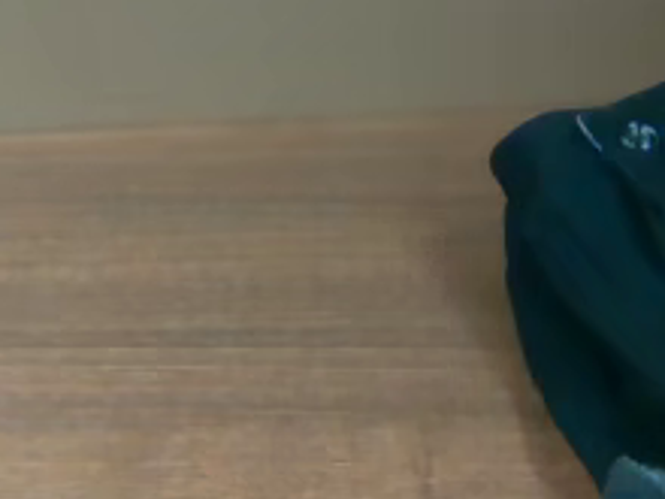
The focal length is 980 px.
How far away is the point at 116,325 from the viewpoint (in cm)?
43.4

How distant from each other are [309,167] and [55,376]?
0.213 m

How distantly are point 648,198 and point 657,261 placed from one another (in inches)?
1.18

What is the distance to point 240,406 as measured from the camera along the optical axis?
0.392 m

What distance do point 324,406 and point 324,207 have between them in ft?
0.511

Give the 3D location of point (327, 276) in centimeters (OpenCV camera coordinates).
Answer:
(-0.4, 1.2, 47.0)

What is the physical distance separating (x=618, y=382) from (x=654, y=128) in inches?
4.42

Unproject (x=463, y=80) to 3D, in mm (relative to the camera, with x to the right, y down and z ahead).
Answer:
(79, -106, 627)

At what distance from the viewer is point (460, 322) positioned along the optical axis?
0.441 m

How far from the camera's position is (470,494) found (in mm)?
358

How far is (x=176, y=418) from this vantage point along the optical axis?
1.266 feet

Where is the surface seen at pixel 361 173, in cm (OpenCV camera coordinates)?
(1.4, -4.3, 55.5)

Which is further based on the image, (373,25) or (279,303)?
(373,25)

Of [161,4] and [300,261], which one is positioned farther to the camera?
[161,4]

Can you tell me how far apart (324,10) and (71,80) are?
6.46 inches

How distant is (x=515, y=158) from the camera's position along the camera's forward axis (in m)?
0.434

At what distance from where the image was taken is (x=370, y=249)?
0.491 meters

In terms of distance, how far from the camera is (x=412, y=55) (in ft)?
2.014

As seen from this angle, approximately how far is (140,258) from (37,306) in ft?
0.192

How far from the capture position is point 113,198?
536 mm
